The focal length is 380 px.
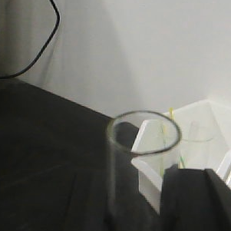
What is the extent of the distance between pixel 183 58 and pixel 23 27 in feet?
1.781

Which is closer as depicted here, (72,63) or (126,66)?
(126,66)

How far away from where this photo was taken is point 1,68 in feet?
3.432

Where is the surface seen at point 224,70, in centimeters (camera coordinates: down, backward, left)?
(-8.3, -70.0, -20.4)

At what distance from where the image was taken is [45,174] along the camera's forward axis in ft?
2.270

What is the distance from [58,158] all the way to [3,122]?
0.685 ft

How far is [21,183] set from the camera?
2.153 ft

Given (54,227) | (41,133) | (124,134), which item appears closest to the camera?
(54,227)

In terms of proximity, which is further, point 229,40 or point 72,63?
point 72,63

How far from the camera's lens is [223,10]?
26.85 inches

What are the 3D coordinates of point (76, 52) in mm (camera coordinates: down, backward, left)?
(-162, -979, 100)

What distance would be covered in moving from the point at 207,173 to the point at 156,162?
18 mm

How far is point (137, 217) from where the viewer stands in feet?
0.334

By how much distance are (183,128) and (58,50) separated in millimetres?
492

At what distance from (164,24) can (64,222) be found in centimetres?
72.8

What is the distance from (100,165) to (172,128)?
604mm

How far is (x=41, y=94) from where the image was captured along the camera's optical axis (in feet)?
3.457

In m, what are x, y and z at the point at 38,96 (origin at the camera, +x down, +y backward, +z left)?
(-0.052, -1.046, 0.207)

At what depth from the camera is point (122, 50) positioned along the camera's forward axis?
87.0cm

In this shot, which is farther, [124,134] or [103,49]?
[103,49]

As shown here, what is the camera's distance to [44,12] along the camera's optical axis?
40.24 inches

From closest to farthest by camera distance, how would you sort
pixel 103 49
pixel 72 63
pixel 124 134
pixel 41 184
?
pixel 124 134
pixel 41 184
pixel 103 49
pixel 72 63

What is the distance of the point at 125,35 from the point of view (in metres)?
0.855
